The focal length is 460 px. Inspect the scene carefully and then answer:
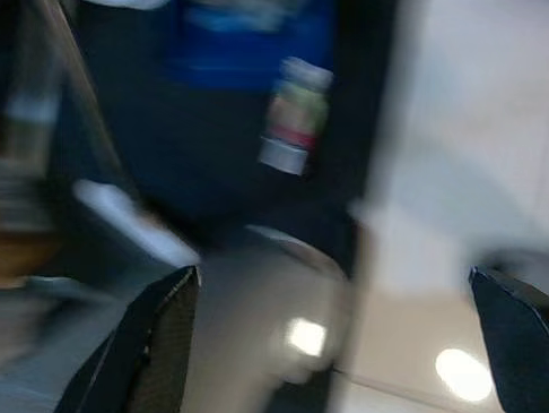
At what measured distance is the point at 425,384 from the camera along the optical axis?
2.107ft

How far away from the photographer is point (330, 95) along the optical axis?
679mm

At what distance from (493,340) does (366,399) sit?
2.072ft

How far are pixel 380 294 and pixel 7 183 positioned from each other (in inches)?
26.83

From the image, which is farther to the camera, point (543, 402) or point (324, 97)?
point (324, 97)

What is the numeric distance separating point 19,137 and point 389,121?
0.684 m

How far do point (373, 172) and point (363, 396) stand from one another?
33.5cm

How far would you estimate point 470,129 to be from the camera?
63.0cm

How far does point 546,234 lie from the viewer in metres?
0.598

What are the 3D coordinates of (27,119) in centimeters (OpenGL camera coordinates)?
(-46.1, 16.2, -88.2)

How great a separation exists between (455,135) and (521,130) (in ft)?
0.282

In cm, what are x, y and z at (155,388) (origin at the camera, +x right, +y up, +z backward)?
(-2.1, -3.2, -8.0)

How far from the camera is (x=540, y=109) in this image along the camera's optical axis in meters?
0.605

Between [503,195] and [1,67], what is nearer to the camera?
[503,195]

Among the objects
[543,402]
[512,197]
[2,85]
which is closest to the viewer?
[543,402]

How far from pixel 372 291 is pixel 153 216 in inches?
14.64

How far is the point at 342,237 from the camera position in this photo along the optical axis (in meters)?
0.664

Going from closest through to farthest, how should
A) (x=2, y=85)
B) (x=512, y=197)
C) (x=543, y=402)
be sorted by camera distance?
(x=543, y=402), (x=512, y=197), (x=2, y=85)

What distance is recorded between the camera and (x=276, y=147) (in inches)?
27.38

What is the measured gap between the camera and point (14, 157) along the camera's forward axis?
0.884 meters

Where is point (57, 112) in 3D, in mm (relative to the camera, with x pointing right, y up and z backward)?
(-398, 171, -863)

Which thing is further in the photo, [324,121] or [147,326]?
[324,121]

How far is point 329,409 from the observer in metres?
0.673
